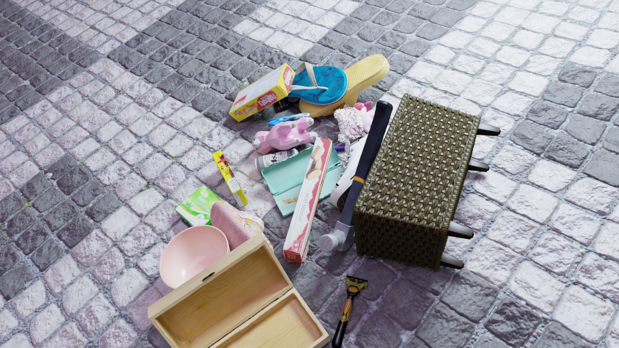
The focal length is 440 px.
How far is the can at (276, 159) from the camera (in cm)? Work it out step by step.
Opposite edges: (257, 169), (296, 149)
Physical size across the line of sight ~ 10.9 cm
Apparent size = sqrt((296 - 257)**2 + (169 - 149)**2) = 44 px
Distance from the camera = focal length * physical size / apparent size = 440 * 10.9 / 44 = 109.0 cm
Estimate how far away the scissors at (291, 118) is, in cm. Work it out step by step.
Opposite edges: (268, 123), (310, 114)
Physical size across the line of sight ~ 11.3 cm
Apparent size = sqrt((310 - 268)**2 + (123 - 114)**2) = 43 px
Distance from the camera = focal length * physical size / apparent size = 440 * 11.3 / 43 = 115.6 cm
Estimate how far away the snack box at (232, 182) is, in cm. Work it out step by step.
Opposite edges: (215, 151), (244, 206)
Physical size across the line of sight ~ 14.9 cm
Apparent size = sqrt((244 - 215)**2 + (206 - 151)**2) = 62 px
Distance from the camera = focal length * physical size / apparent size = 440 * 14.9 / 62 = 105.7 cm
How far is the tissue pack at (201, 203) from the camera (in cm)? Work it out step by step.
Opposite edges: (215, 193), (186, 222)
Physical size across the line of sight ~ 9.8 cm
Apparent size = sqrt((215 - 186)**2 + (222 - 193)**2) = 41 px
Distance from the camera = focal length * physical size / apparent size = 440 * 9.8 / 41 = 105.2 cm
